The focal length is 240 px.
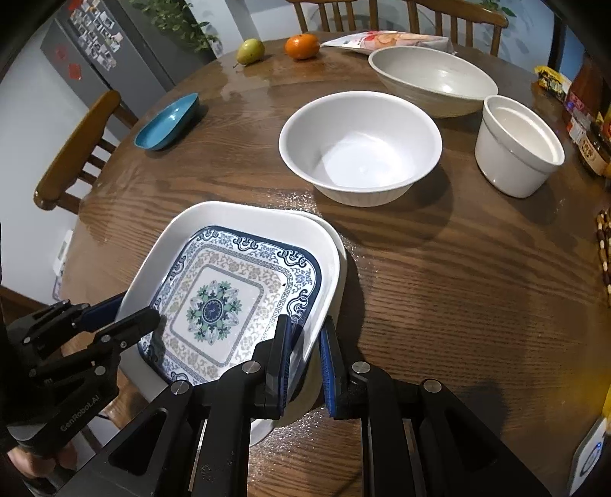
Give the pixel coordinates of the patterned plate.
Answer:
(229, 302)

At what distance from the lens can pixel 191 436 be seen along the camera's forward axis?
0.053 meters

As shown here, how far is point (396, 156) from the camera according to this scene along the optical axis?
6.75 inches

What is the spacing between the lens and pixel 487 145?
12.9 cm

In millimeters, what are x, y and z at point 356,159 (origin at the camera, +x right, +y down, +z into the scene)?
(45, -87, 184)

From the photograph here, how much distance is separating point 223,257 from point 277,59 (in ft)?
1.385

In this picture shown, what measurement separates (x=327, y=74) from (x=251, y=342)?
0.352 metres

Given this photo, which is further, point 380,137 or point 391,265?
point 380,137

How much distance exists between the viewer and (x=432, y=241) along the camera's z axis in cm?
14.9

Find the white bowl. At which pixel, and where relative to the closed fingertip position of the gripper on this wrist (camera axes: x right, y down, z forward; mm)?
(359, 153), offset (47, -130, 55)

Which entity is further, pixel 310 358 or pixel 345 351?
pixel 310 358

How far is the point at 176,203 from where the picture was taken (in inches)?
8.91

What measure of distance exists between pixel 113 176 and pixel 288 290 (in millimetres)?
445

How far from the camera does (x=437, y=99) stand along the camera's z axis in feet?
0.455

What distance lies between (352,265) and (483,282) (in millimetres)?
97

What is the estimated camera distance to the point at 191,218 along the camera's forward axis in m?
0.174

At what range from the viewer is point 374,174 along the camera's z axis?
175 millimetres

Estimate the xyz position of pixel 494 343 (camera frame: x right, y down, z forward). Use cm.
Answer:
(12.9, 5.5, 11.3)

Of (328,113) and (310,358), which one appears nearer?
(310,358)
